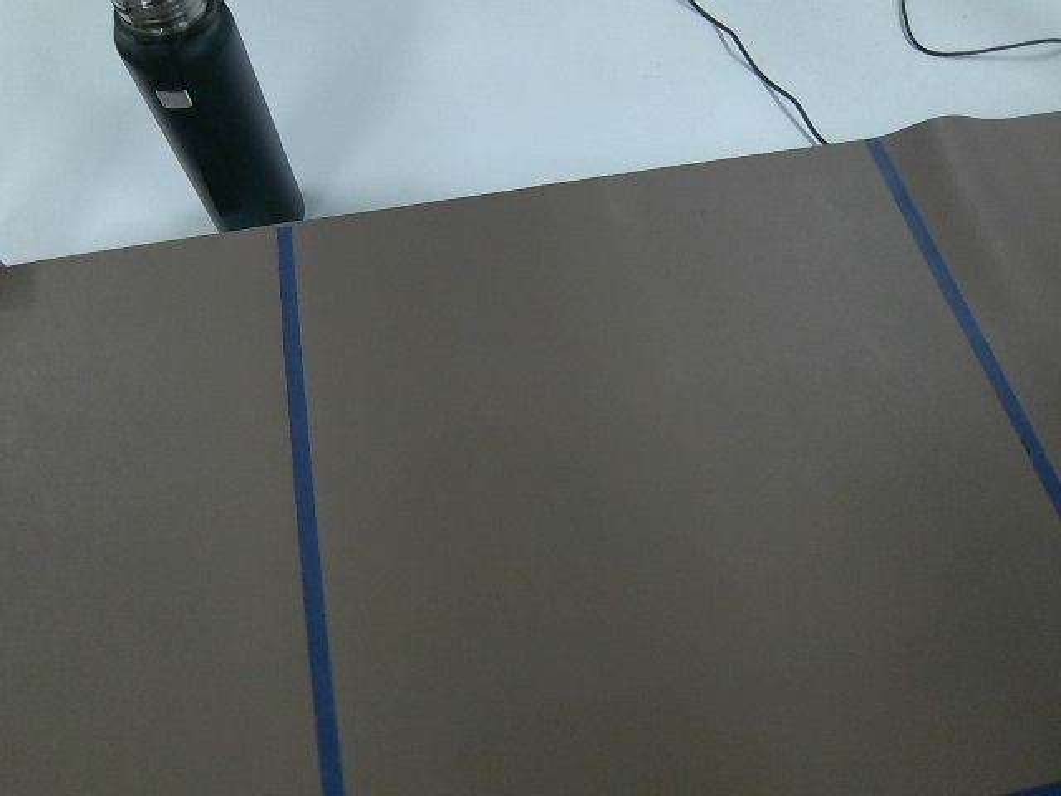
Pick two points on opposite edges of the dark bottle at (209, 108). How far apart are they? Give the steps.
True size: about 6.7 cm
Opposite edges: (162, 127), (259, 89)
Size in pixels = sqrt((259 - 162)^2 + (127 - 89)^2) = 104 px
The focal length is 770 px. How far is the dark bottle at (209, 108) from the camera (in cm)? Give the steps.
Distance = focal length * true size / size in pixels = 770 * 6.7 / 104 = 49.6 cm
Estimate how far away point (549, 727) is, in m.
0.371
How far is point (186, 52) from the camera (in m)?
0.458
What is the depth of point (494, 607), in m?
0.395
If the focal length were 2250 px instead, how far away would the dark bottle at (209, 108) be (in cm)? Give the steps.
Distance = focal length * true size / size in pixels = 2250 * 6.7 / 104 = 145.0 cm
